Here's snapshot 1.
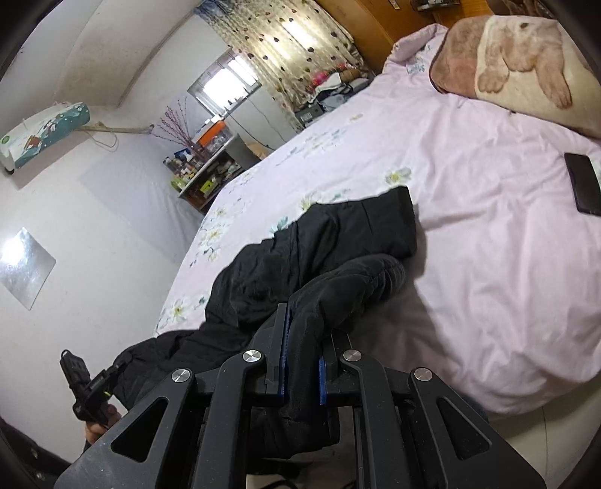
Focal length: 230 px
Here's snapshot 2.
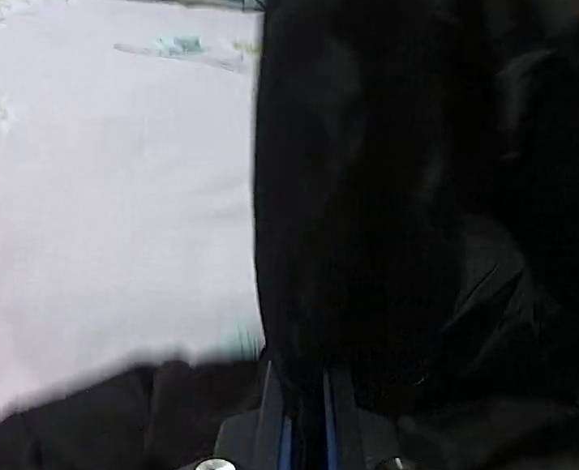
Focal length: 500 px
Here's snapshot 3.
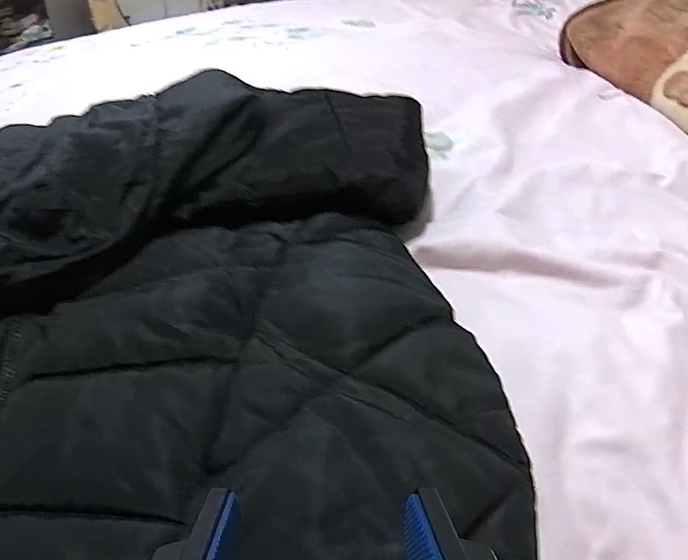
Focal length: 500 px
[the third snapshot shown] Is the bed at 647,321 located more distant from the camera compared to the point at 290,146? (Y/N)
N
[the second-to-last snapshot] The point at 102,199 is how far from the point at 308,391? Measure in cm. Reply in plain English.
Just about 32.1 centimeters.
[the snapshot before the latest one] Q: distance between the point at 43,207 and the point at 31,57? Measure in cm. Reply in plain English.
approx 32.5 centimeters
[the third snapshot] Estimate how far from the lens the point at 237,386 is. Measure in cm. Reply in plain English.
The depth is 21.4 centimeters.
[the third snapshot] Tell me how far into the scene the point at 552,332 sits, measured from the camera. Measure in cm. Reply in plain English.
The point at 552,332 sits about 27.6 centimeters away.
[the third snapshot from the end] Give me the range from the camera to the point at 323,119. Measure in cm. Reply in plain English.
It's 116.1 centimeters away.
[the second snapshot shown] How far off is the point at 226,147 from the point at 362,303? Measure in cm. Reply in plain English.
~41.6 centimeters
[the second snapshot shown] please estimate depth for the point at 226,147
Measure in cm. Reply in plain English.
About 49.7 centimeters from the camera.
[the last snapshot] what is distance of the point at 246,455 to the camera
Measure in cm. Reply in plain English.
Maybe 18.8 centimeters.
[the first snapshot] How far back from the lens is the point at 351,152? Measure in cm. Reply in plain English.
I'd estimate 68.7 centimeters.
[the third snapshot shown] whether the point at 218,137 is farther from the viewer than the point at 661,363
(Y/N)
Y
